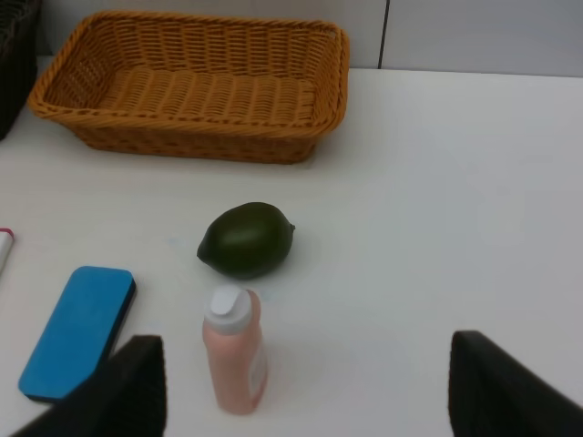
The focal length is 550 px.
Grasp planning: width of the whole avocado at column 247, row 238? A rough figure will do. 6 centimetres
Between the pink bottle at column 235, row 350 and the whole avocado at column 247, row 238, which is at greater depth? the whole avocado
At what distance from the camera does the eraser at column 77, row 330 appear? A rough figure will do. 40 centimetres
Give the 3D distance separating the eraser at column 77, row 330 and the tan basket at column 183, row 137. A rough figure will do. 19 centimetres
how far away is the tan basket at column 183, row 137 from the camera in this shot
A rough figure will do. 50 centimetres
